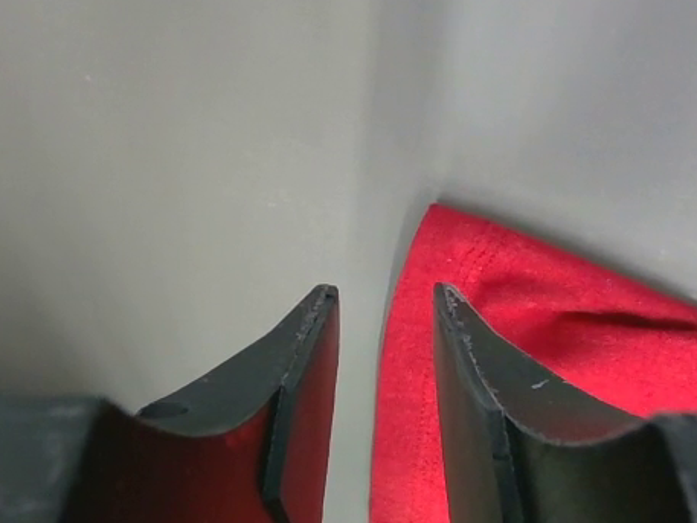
Report the depth value at the point at 118,281. Answer: 23.3 cm.
Based on this photo, what's the distance between the point at 380,109 and the point at 118,281? Answer: 12.5 cm.
I'm trying to figure out if the point at 60,253 or the point at 215,115 is closer to the camera. Which? Answer: The point at 215,115.
Please tell me the depth of the point at 382,301 as seen from the camera. Answer: 20.5 cm.
